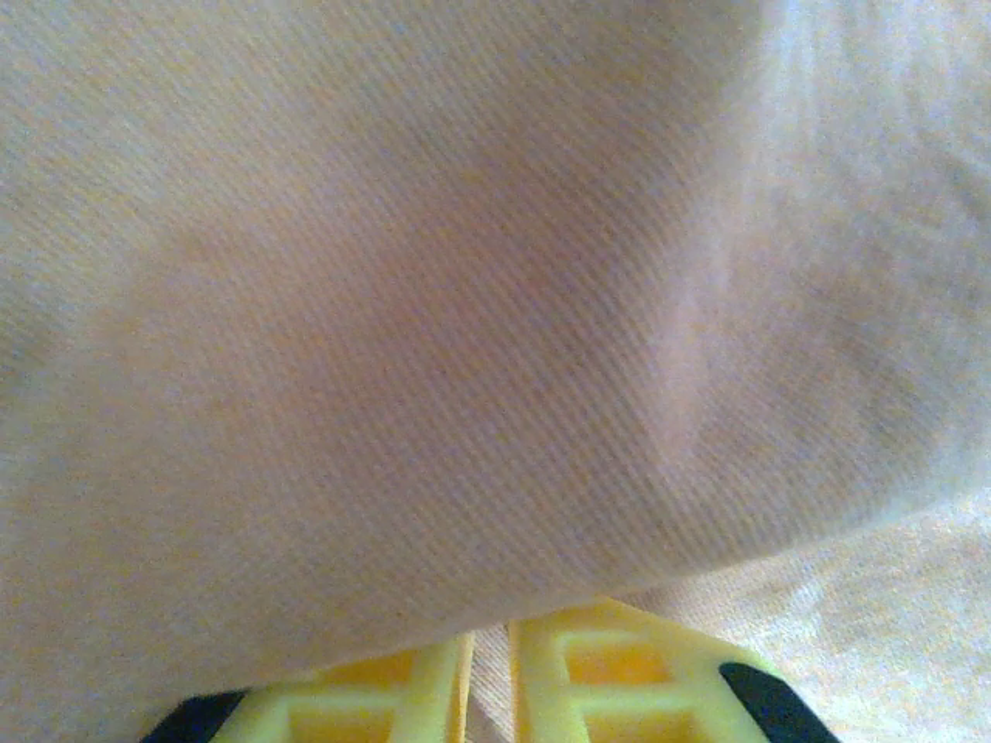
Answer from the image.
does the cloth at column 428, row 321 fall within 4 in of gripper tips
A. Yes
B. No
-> A. Yes
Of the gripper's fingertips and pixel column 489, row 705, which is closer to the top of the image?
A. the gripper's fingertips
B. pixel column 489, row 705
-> A. the gripper's fingertips
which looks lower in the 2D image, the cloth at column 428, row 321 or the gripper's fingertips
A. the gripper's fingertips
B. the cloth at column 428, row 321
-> A. the gripper's fingertips
